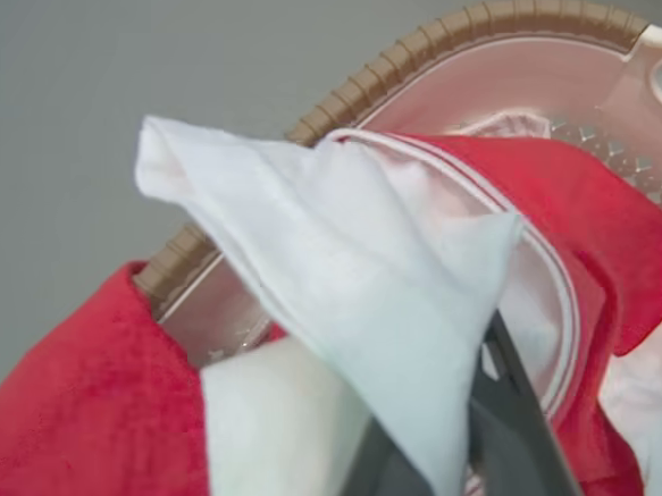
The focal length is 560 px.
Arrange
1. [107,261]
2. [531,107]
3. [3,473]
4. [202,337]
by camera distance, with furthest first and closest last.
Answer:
1. [107,261]
2. [531,107]
3. [202,337]
4. [3,473]

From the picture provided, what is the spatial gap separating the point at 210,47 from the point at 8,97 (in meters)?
0.12

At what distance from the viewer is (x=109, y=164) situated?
353mm

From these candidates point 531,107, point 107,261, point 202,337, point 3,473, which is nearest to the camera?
point 3,473

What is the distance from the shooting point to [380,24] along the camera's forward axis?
35.7 centimetres

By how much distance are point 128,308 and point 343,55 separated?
0.25 metres

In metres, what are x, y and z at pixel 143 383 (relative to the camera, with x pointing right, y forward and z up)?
(-0.046, 0.148, -0.034)

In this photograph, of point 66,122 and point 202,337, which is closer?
point 202,337

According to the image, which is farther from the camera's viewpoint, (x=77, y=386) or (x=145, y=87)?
(x=145, y=87)

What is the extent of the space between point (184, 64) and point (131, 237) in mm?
114

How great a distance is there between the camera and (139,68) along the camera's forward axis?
0.37 m

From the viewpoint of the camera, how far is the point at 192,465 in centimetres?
14.1

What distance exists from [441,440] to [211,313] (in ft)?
0.38

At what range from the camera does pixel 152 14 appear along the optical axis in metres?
0.38

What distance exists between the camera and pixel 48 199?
13.84 inches

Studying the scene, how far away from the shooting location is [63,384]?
0.478ft

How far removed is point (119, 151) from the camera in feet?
1.16

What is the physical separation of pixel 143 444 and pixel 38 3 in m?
0.35

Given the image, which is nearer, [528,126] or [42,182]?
[528,126]

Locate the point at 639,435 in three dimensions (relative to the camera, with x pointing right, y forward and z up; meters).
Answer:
(0.089, 0.144, -0.054)

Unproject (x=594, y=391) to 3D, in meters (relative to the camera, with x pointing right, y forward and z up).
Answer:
(0.077, 0.150, -0.042)

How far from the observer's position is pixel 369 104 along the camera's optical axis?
0.18 meters

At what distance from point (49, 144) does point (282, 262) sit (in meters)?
0.32
